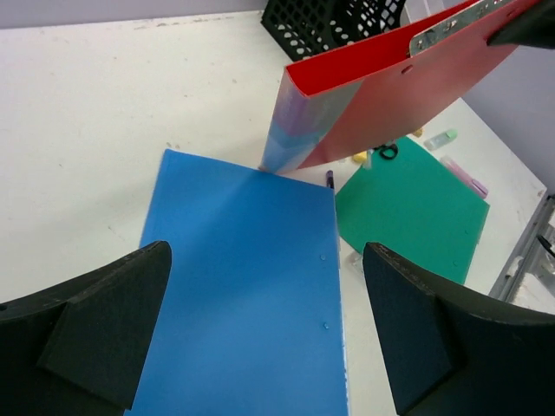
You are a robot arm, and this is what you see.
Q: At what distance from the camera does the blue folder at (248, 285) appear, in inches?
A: Roughly 15.3 inches.
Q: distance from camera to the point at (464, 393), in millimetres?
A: Looks like 71 millimetres.
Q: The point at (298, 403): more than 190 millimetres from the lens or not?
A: yes
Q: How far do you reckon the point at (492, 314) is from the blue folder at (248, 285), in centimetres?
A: Approximately 33.5 centimetres.
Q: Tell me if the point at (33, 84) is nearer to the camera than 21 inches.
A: yes
